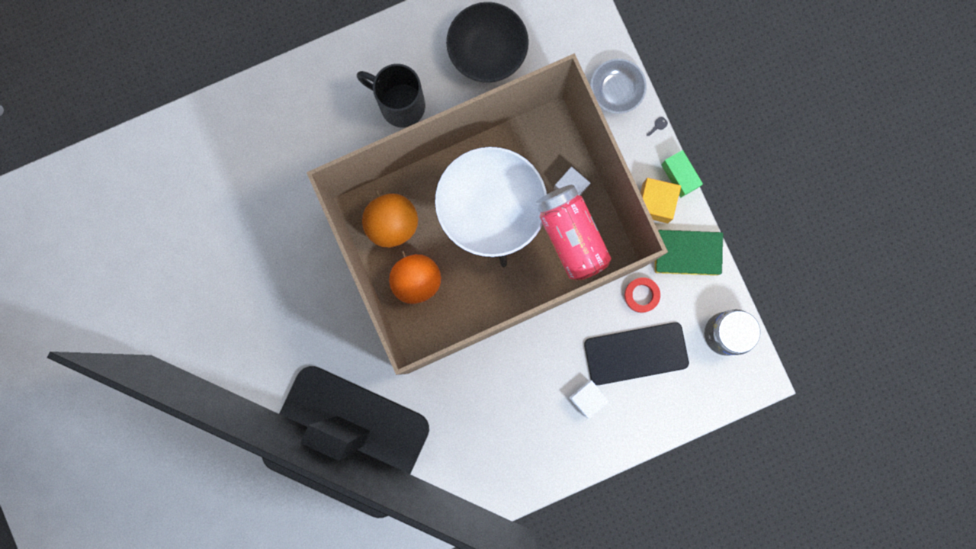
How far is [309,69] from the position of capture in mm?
1741

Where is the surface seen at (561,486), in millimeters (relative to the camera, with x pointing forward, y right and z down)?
(1687, 112, 321)

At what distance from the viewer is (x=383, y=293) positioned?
1.709 meters

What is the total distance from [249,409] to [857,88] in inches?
66.89

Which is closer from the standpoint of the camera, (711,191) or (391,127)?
(391,127)

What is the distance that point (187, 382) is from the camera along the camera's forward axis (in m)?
1.515

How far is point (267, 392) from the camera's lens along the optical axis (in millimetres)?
1700

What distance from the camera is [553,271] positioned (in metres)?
1.711

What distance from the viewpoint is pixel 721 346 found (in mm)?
1625

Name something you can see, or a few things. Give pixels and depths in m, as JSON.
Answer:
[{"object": "block", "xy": [660, 199], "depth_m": 1.670}, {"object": "bowl", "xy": [487, 42], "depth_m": 1.740}]

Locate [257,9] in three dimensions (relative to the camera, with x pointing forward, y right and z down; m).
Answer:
(2.593, -0.538, -0.618)

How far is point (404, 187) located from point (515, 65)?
25.5cm

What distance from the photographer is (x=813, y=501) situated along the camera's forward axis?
98.31 inches

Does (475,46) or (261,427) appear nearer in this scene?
(261,427)

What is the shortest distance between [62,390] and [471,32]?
838 millimetres

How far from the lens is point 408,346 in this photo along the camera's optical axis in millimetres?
1702

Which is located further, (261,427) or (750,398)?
(750,398)

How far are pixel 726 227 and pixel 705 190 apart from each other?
0.321 ft
